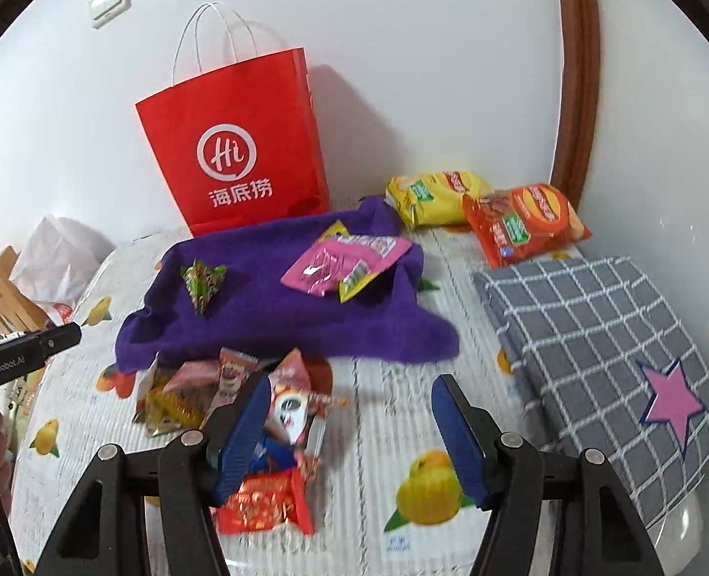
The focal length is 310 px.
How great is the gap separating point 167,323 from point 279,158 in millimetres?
263

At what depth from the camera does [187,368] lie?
0.269m

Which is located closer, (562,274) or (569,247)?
(562,274)

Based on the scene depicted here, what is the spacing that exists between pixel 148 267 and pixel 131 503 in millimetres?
532

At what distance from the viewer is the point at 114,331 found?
352 mm

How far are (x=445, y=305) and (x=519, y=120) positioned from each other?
0.406m

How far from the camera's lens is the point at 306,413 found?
20.1cm

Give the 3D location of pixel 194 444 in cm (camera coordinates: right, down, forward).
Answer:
(-4.1, 4.0, 6.3)

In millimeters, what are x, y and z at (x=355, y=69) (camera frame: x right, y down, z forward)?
(3, -344, 389)

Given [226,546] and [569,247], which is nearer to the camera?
[226,546]

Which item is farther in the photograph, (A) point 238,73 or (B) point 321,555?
(A) point 238,73

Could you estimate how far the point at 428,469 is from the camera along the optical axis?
20.8 cm

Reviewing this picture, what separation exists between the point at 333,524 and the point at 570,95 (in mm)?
708

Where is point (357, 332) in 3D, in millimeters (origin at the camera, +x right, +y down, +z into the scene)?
(3, 40, 277)

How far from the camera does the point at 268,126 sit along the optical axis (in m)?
0.335

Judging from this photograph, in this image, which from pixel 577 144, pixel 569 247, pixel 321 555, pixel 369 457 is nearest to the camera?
pixel 321 555

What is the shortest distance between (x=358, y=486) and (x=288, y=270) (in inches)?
10.91

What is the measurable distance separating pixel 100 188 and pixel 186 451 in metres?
0.694

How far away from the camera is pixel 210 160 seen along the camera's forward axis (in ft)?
1.175

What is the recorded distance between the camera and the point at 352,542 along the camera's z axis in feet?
0.554

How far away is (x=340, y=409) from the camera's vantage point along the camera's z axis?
257 millimetres

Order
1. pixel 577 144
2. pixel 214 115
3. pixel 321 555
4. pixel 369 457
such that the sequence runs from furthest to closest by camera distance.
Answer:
pixel 577 144 → pixel 214 115 → pixel 369 457 → pixel 321 555

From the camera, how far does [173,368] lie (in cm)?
28.6
